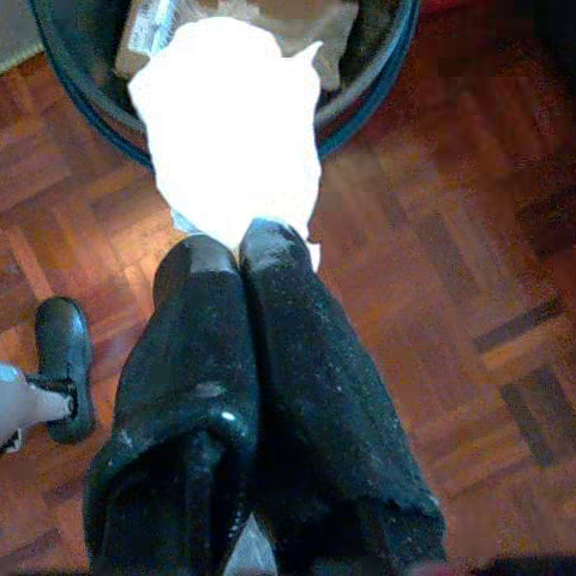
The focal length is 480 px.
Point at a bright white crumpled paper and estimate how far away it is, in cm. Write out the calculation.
Position in the image: (225, 126)
Edges: (146, 134), (314, 135)
Size in the image = sqrt((314 - 146)^2 + (135 - 134)^2) = 168 px
True size ≈ 4.1 cm
Distance = focal length * true size / size in the image = 480 * 4.1 / 168 = 11.7 cm
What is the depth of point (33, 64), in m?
0.639
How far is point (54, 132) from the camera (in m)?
0.645
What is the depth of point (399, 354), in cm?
64.5
